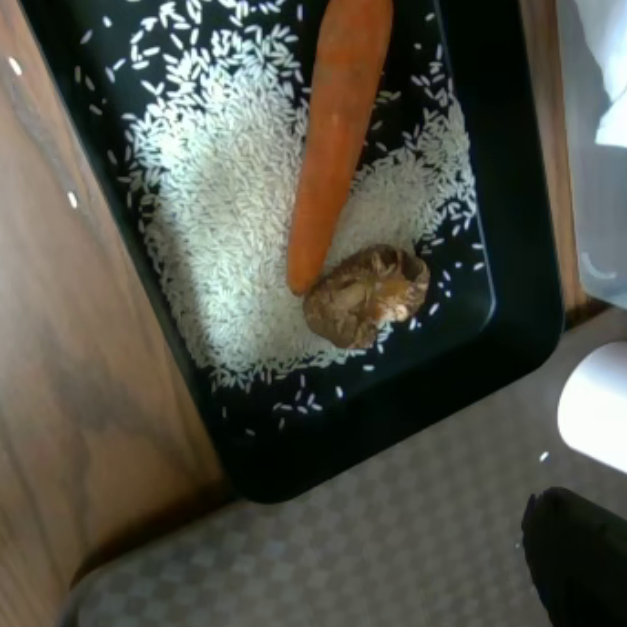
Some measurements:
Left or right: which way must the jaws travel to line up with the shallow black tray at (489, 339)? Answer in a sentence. That's right.
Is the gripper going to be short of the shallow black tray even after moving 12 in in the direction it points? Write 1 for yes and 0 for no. 0
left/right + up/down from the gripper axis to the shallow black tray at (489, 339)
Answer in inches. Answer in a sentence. Shift 5.3 in right and 3.4 in down.
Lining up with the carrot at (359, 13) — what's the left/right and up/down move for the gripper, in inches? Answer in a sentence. You'd go 1.7 in right and 3.0 in up.
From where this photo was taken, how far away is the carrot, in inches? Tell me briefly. Estimated at 9.2 in.
